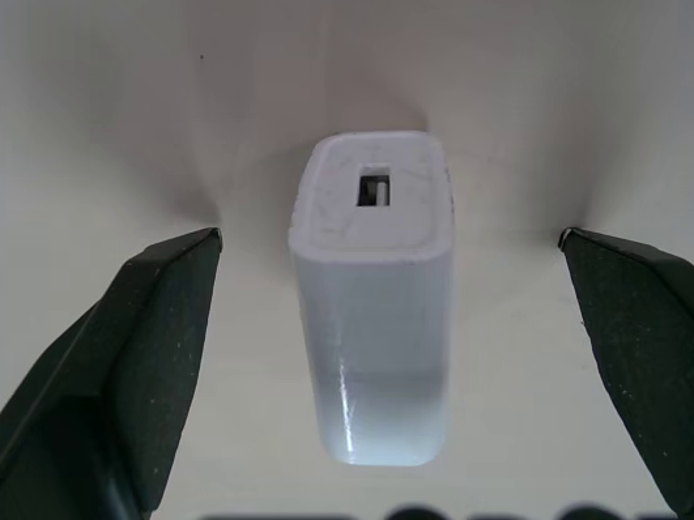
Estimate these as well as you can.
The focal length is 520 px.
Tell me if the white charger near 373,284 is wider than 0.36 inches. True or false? True
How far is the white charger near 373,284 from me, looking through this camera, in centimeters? Roughly 7.4 centimeters
